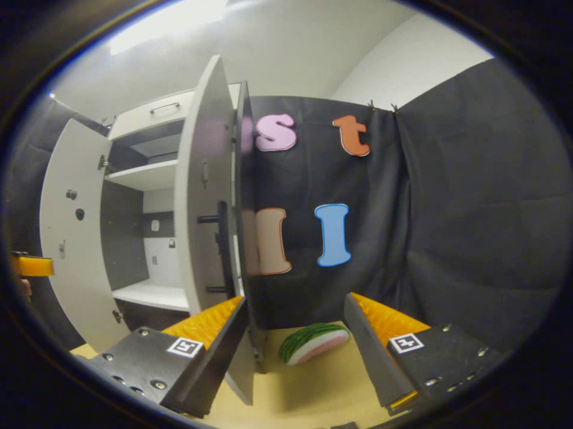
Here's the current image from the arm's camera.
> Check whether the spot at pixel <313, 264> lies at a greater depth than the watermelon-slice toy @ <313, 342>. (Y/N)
Y
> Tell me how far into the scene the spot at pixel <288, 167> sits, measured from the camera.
81.8 cm
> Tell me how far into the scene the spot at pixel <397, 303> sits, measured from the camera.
82.3 cm
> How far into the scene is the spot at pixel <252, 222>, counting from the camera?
64.4 cm
